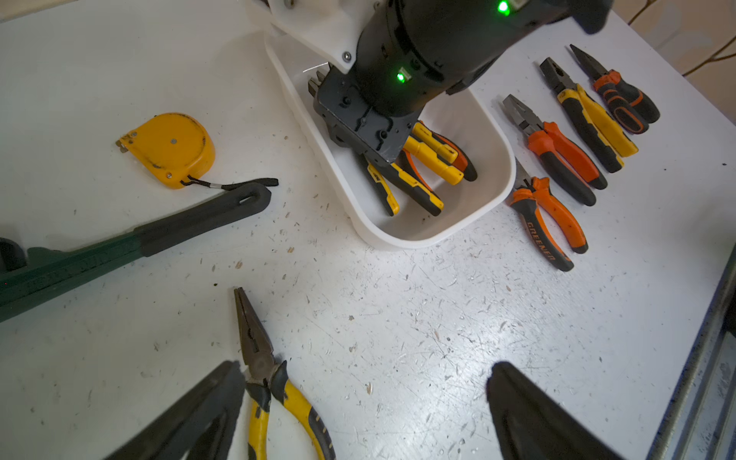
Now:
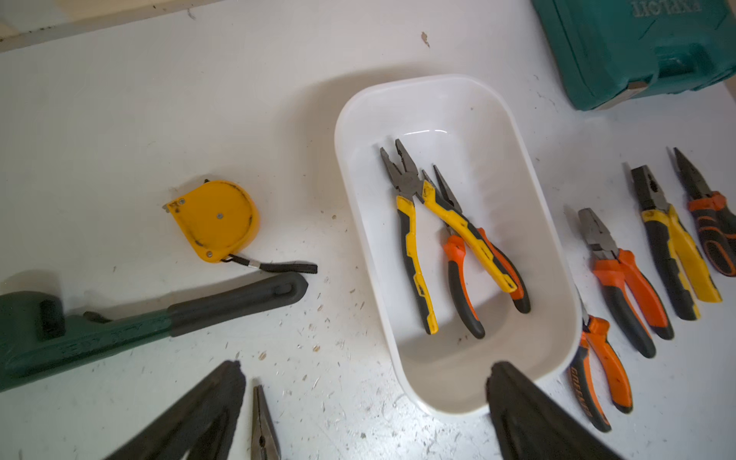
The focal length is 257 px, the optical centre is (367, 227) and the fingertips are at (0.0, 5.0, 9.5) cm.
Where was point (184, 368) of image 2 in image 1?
[161, 289]
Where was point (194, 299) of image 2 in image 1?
[159, 220]
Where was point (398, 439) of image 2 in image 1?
[385, 315]
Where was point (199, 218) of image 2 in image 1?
[153, 145]
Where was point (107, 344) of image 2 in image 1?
[76, 272]
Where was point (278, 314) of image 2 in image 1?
[248, 226]
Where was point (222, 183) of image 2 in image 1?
[171, 114]
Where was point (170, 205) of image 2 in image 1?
[122, 138]
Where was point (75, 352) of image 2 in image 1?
[42, 285]
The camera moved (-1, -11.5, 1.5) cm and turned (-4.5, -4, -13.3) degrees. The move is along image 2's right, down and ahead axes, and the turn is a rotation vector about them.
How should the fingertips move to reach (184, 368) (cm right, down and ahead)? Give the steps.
Match in image 1: (161, 289)
Lens distortion: small
Without the rotation = (161, 289) rotated by (4.5, 4, 13.3) degrees = (185, 222)
Shift in y = 222 − 368 = -146 px
Pixels from centre = 222 − 227 = -5 px
Depth = (focal length × move down − pixels from centre × move ahead) / shift = (257 × (-11.5) − (-5) × 1.5) / (-146) = (-2955.5 − (-7.5)) / (-146) = -2948 / (-146) = 20.2 cm
Right of the camera ≈ -14.4 cm
Down from the camera ≈ 10.4 cm
From the fingertips = (right, down, depth) − fingertips = (-14.4, 10.4, 20.2) − (0.0, 5.0, 9.5) = (-14.4, 5.4, 10.7) cm
Between the fingers? no
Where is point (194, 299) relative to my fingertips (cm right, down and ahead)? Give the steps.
Match in image 1: (159, 220)
Lens distortion: small
Without the rotation = (159, 220) rotated by (4.5, 4, 13.3) degrees = (194, 157)
Shift in y = 157 − 299 = -142 px
Pixels from centre = 157 − 227 = -70 px
Depth = (focal length × move down − pixels from centre × move ahead) / shift = (257 × (-11.5) − (-70) × 1.5) / (-142) = (-2955.5 − (-105)) / (-142) = -2850.5 / (-142) = 20.1 cm
Right of the camera ≈ -13.6 cm
Down from the camera ≈ 5.3 cm
From the fingertips = (right, down, depth) − fingertips = (-13.6, 5.3, 20.1) − (0.0, 5.0, 9.5) = (-13.6, 0.3, 10.6) cm
Between the fingers? no
